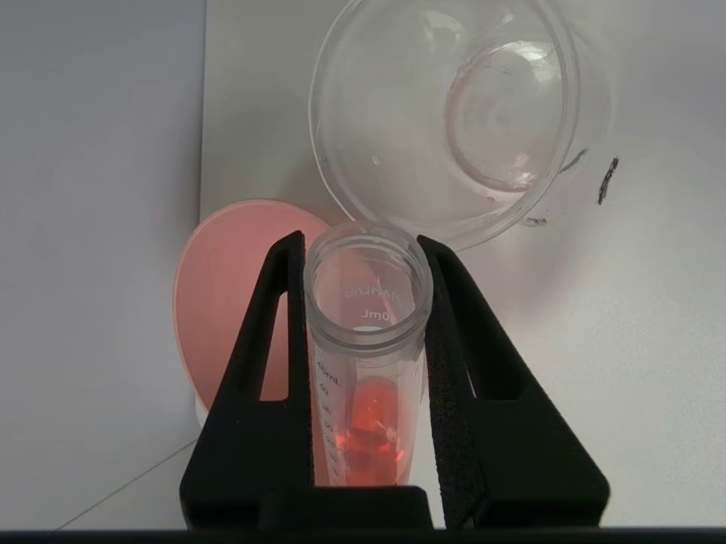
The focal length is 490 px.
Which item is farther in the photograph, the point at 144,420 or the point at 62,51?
the point at 144,420

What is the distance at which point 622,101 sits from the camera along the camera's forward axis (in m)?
0.21

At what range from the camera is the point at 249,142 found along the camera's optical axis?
0.31m

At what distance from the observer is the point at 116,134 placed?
275 millimetres

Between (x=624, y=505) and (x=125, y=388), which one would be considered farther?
(x=125, y=388)

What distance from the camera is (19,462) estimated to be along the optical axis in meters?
0.28

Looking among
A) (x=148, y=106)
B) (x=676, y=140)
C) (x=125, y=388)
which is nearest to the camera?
(x=676, y=140)

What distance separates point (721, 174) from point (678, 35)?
2.20 inches

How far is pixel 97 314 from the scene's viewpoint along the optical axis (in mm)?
300

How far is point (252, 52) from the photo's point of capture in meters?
0.29

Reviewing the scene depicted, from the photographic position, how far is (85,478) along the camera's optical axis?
0.33 m

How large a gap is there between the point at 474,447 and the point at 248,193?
27.9 centimetres

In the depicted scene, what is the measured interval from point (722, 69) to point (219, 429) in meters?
0.22

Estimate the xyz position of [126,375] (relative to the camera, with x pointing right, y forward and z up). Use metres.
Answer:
(-0.170, 0.336, -0.075)

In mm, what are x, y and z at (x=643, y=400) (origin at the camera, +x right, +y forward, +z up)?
(128, 235, -59)

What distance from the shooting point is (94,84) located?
25.5 centimetres

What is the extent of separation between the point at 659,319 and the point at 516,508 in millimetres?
192

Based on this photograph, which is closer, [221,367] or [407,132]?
[407,132]

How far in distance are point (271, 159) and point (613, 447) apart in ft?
0.80

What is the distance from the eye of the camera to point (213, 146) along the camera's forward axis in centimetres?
32.8

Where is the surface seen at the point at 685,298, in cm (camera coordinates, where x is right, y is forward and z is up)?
(13.5, 21.6, -1.1)

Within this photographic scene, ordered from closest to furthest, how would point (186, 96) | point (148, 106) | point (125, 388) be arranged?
1. point (148, 106)
2. point (186, 96)
3. point (125, 388)

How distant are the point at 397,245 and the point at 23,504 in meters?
0.32
